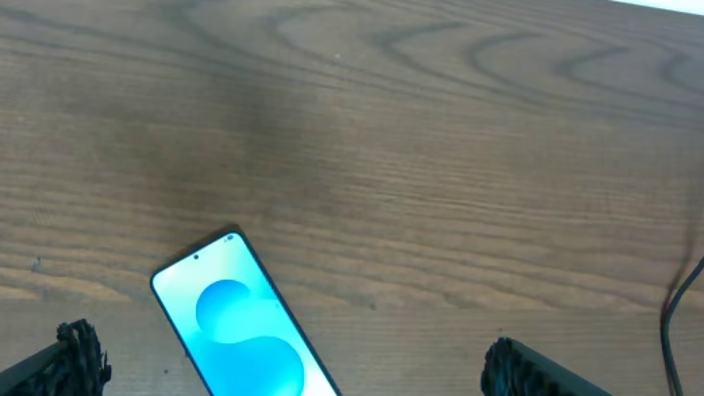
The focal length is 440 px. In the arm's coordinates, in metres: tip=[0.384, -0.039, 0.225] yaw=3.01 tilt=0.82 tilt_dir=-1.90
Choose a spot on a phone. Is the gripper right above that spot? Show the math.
Phone: at (265, 376)
Where the gripper would land: (226, 363)
Error right in the image ~ 0.027 m
Error up in the image ~ -0.008 m
Image right, in the arm's axes = (cos(yaw), sin(yaw)) = (cos(3.01), sin(3.01)) = (-0.991, 0.131)
Image up, in the arm's axes = (-sin(yaw), cos(yaw)) = (-0.131, -0.991)
Move = error right * image right + error up * image up = 0.027 * (-0.991, 0.131) + (-0.008) * (-0.131, -0.991) = (-0.026, 0.011) m
Goal = tip + move = (0.384, -0.039) + (-0.026, 0.011) = (0.358, -0.028) m
Length of the move = sqrt((-0.026)**2 + 0.011**2) = 0.028 m
Lined up (within 0.02 m)? 0.028 >= 0.02, so no
